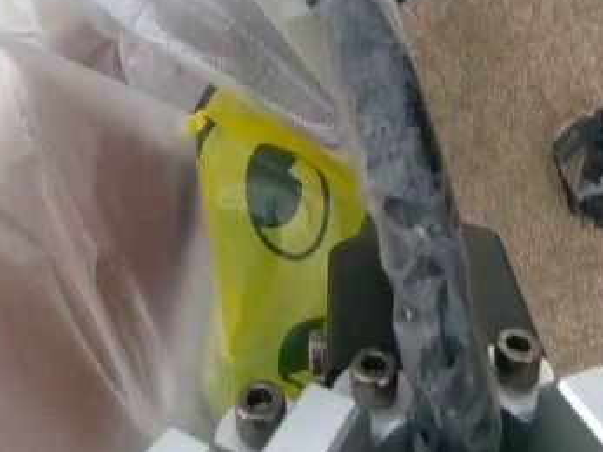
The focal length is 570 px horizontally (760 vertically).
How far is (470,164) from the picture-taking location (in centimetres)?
41.5

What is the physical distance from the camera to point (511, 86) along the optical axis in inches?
16.20

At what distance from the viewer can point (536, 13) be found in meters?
0.414

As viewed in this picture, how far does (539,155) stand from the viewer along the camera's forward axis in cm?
39.0

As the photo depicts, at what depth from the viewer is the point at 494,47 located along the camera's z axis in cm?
42.5

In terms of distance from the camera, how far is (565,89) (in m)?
0.391

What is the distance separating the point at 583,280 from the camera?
35.9 centimetres

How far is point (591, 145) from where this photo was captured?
0.370 m
